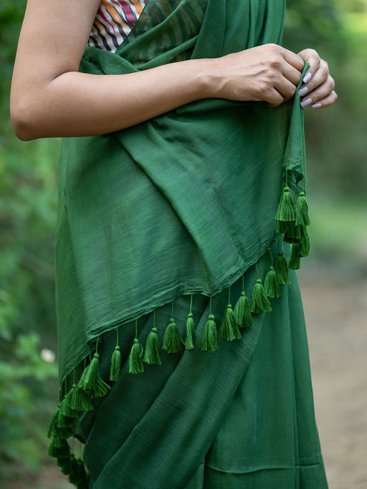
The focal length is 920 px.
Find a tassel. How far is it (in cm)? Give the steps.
Location: (115, 362)
Edges: (115, 381), (117, 328)
Apparent size = √((117 − 115)² + (381 − 328)²) = 53 px
True size ≈ 6.3 cm
Depth = focal length × true size / apparent size = 920 × 6.3 / 53 = 109.4 cm
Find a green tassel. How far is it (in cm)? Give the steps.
Location: (94, 379)
Edges: (95, 351), (96, 396)
Apparent size = √((96 − 95)² + (396 − 351)²) = 45 px
True size ≈ 5.3 cm
Depth = focal length × true size / apparent size = 920 × 5.3 / 45 = 108.4 cm
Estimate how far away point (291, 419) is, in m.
1.15
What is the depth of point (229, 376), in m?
1.11
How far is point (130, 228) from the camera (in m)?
1.09
